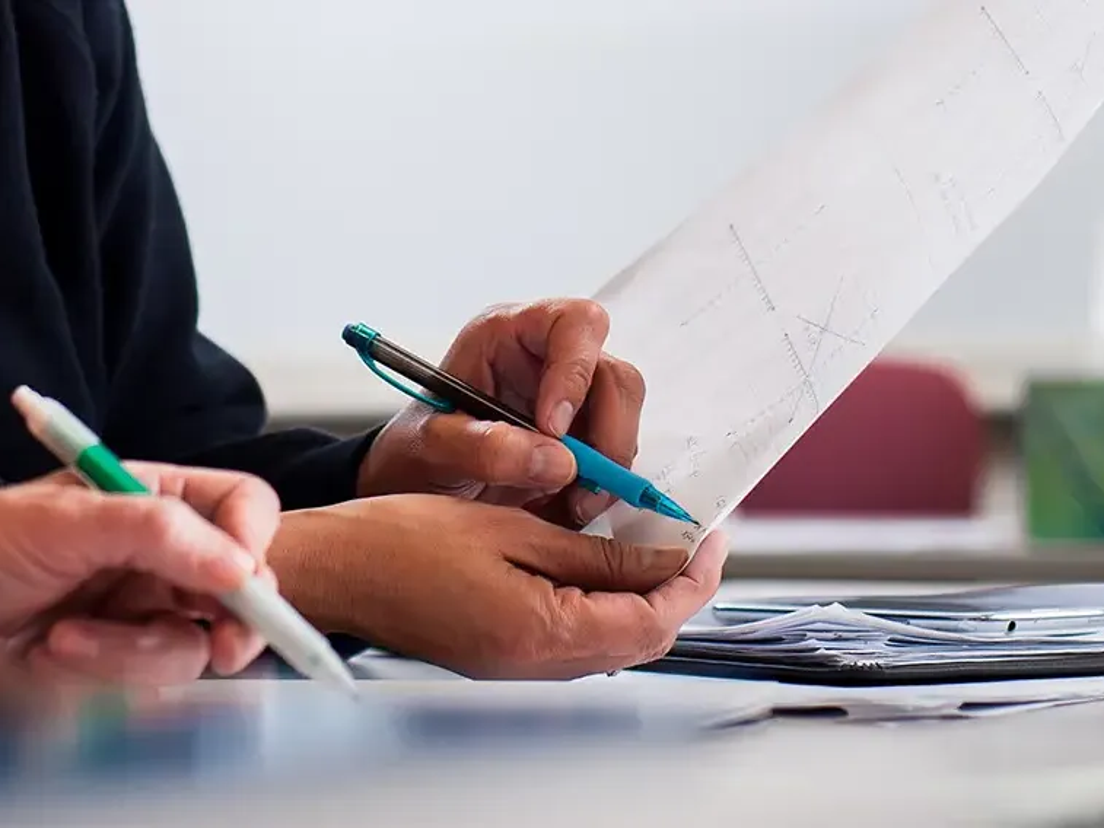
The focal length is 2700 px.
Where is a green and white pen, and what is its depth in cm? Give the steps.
Location: (245, 598)
Opposite edges: (16, 391), (355, 691)
Size in the image = √((355 − 16)² + (691 − 391)²) = 453 px
Physical size ≈ 12.6 cm
Distance = focal length × physical size / size in the image = 2700 × 12.6 / 453 = 75.1 cm
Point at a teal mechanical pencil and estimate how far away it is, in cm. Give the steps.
Location: (503, 414)
Opposite edges: (343, 333), (699, 524)
Size in the image = √((699 − 343)² + (524 − 333)²) = 404 px
Physical size ≈ 14.6 cm
Distance = focal length × physical size / size in the image = 2700 × 14.6 / 404 = 97.6 cm
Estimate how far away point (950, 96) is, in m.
0.956
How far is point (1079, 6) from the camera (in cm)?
96.9
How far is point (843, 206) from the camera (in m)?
0.947
